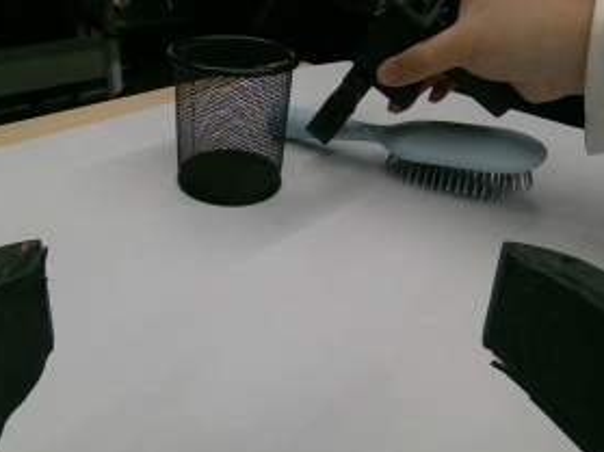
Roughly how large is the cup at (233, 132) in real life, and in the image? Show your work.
Real size ~ 12.6 cm
Edges: (233, 35), (233, 204)
Apparent size = 204 - 35 = 169 px
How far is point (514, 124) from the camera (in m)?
0.509
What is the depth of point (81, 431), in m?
0.201
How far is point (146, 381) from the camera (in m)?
0.222
